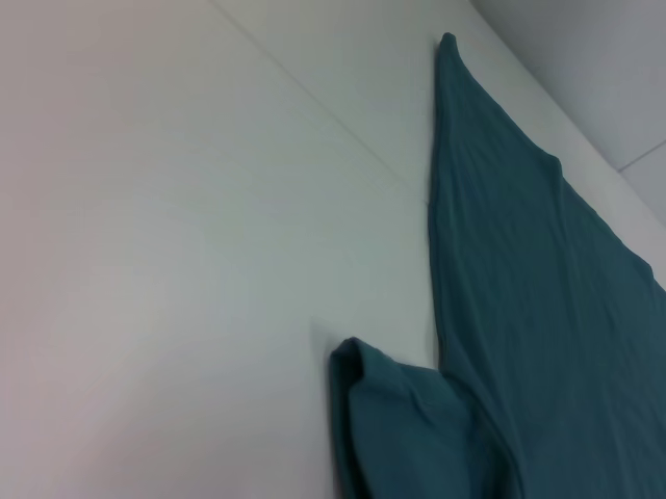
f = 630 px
1. Who is nearer to the camera, the surface at (359, 190) or the rumpled sleeve at (390, 426)?
a: the rumpled sleeve at (390, 426)
b: the surface at (359, 190)
a: the rumpled sleeve at (390, 426)
2. Who is nearer to the camera, the surface at (41, 31) or the surface at (207, 447)?
a: the surface at (41, 31)
b: the surface at (207, 447)
b: the surface at (207, 447)
3. Who is nearer to the camera, the surface at (485, 449) or the surface at (40, 450)?
a: the surface at (485, 449)
b: the surface at (40, 450)
b: the surface at (40, 450)
